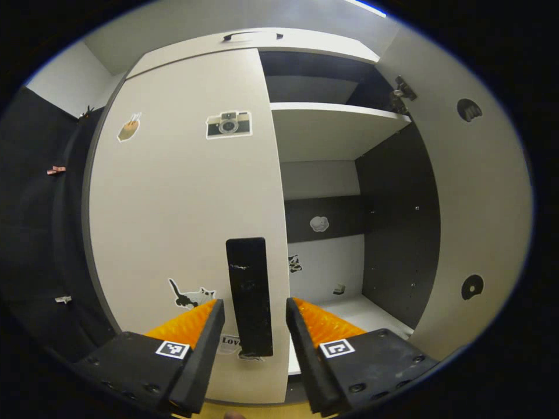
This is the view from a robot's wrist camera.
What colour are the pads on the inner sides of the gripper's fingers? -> The pads are orange.
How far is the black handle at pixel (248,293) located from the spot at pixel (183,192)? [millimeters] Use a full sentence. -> A string stretched from the black handle at pixel (248,293) to the spot at pixel (183,192) would measure 125 mm.
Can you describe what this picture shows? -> A wide-angle view shows a two-finger gripper in front of a white cabinet with stickers on its doors, one door closed and the other open to reveal shelves inside.
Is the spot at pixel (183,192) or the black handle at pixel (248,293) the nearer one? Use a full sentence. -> From the camera's viewpoint, the closer of the spot at pixel (183,192) and the black handle at pixel (248,293) is the black handle.
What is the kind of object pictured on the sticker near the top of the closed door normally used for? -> It is a camera, which is normally used for taking photographs.
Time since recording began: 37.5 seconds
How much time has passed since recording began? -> 37.5 seconds have passed since recording began.
